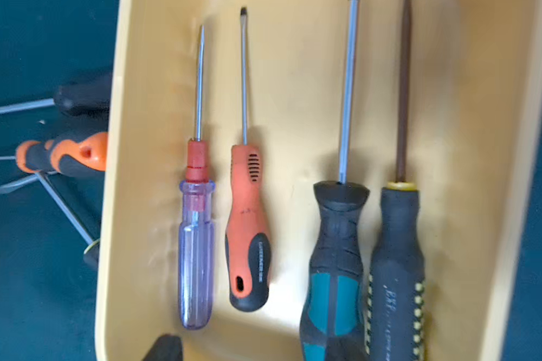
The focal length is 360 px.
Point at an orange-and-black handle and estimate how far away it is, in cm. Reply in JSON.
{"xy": [247, 236], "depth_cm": 19.9}
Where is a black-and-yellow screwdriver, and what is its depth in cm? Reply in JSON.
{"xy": [399, 270], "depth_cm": 17.8}
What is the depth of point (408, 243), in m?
0.181
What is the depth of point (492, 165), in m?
0.144
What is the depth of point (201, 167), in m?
0.215
